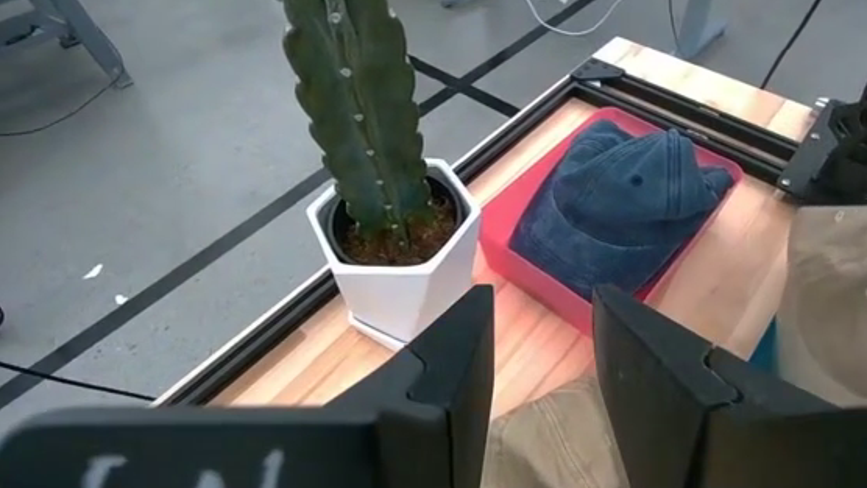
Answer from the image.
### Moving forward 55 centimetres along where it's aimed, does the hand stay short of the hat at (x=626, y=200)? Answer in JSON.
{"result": false}

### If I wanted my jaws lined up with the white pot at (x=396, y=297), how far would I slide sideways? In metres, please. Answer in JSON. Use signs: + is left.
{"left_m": 0.096}

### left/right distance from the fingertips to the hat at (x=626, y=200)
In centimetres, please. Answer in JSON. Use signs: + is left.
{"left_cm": -10.4}

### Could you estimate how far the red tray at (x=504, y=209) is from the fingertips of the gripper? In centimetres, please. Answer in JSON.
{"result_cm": 43.7}

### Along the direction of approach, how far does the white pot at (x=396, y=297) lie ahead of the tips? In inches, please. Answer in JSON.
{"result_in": 10.7}

